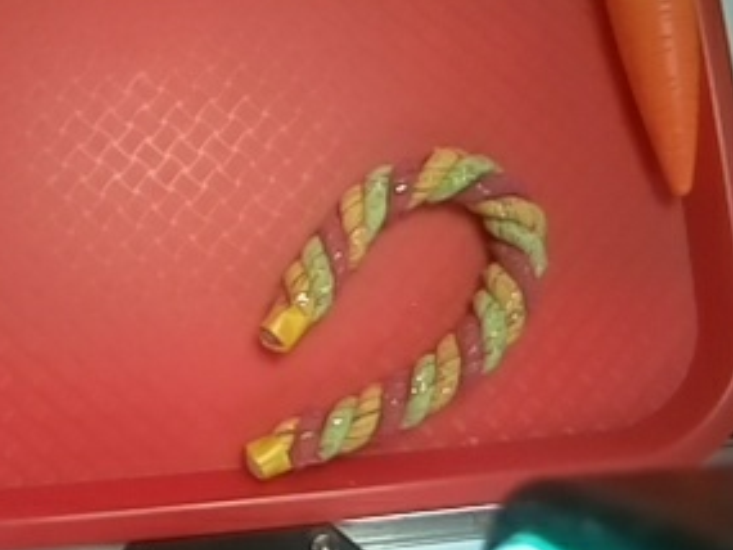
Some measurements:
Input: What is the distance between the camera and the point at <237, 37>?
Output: 29.7 cm
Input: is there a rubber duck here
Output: nope
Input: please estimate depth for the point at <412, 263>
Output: 30.2 cm
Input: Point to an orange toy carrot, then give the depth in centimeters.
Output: <654, 26>, 31.2 cm
